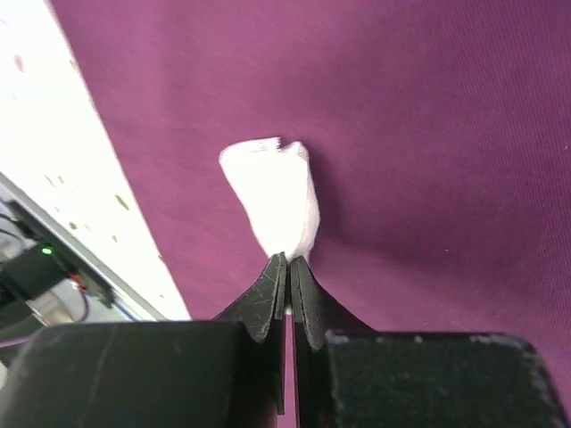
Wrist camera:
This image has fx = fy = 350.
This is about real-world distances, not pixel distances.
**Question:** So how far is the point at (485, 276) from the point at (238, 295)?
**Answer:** 16.4 cm

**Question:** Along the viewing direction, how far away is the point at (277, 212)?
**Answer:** Estimated at 14.3 cm.

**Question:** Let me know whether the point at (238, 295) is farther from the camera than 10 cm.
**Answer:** yes

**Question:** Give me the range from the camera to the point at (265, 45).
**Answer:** Somewhere near 11.7 cm.

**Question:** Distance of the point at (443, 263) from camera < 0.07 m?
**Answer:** no

